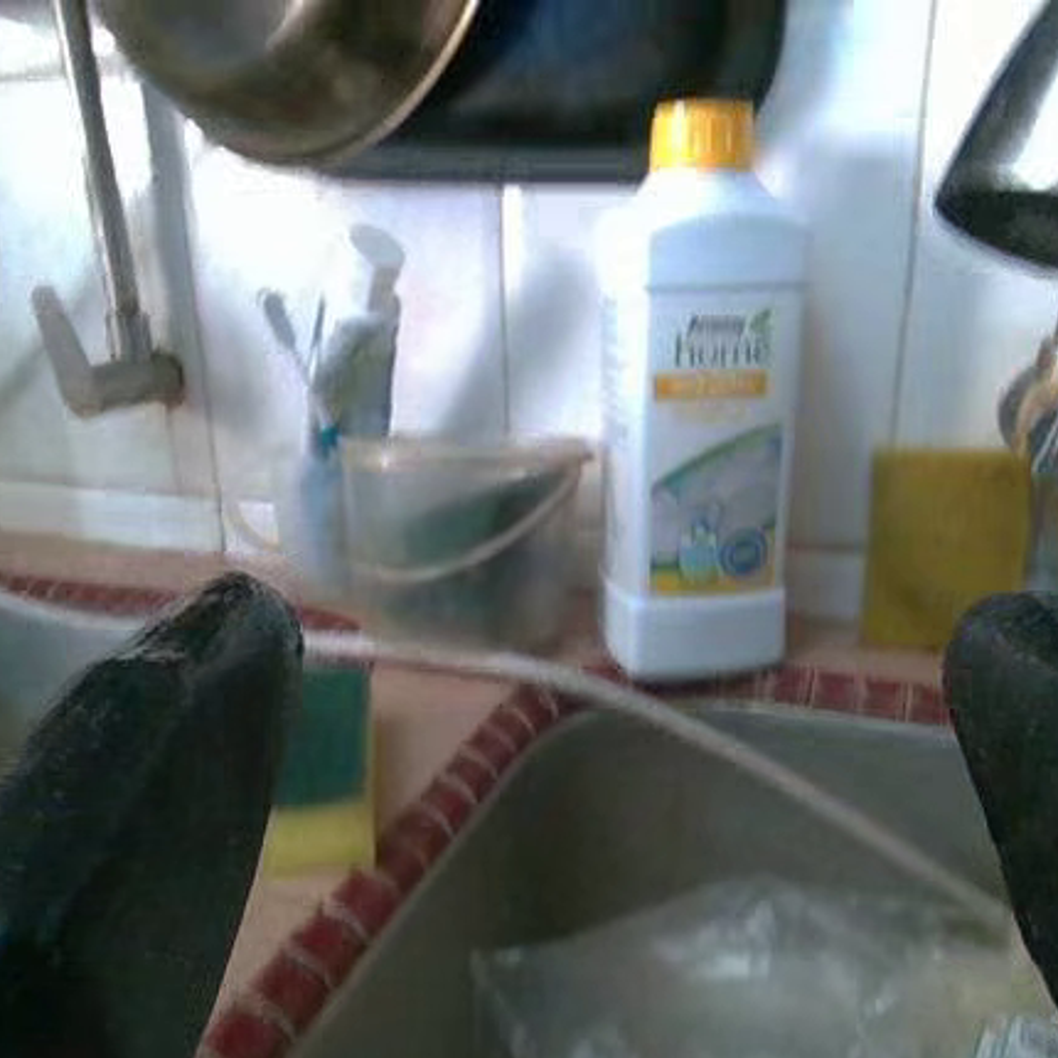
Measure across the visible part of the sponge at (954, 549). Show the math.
Actual size ≈ 6.4 cm
Edges: (869, 544), (1026, 554)
Size in pixels = sqrt((1026 - 869)^2 + (554 - 544)^2) = 157 px
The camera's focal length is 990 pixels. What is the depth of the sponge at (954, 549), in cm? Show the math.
Depth = focal length * actual size / size in pixels = 990 * 6.4 / 157 = 40.4 cm
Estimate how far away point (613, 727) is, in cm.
41.8
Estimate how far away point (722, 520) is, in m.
0.401
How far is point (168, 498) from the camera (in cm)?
61.1
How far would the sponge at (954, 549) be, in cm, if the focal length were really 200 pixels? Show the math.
Depth = focal length * actual size / size in pixels = 200 * 6.4 / 157 = 8.2 cm
